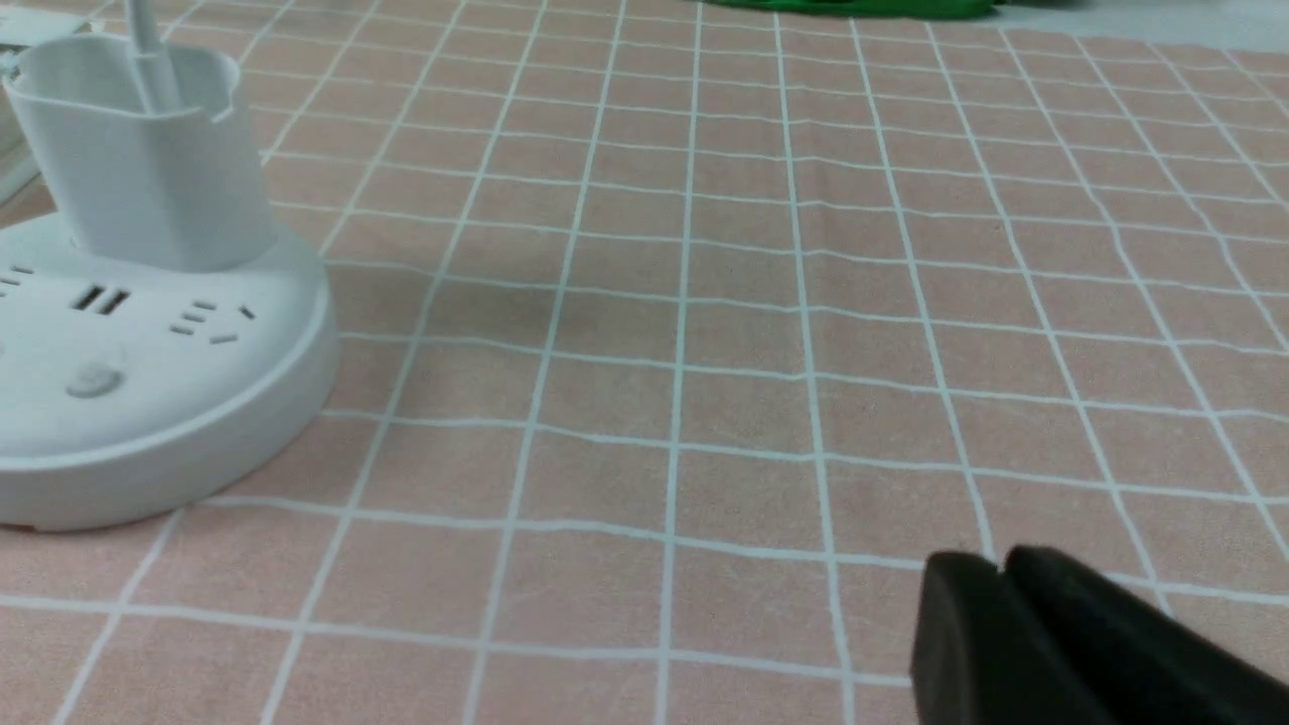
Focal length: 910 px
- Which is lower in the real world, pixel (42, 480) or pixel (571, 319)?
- pixel (571, 319)
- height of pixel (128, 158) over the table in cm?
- about 7.1 centimeters
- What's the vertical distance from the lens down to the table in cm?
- about 21.8 centimeters
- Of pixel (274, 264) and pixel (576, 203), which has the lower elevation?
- pixel (576, 203)
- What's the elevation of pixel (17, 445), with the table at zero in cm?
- about 2.8 centimeters
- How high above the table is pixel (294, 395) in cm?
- about 1.6 centimeters
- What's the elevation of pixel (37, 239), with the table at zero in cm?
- about 3.1 centimeters
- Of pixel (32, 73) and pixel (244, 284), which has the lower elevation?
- pixel (244, 284)
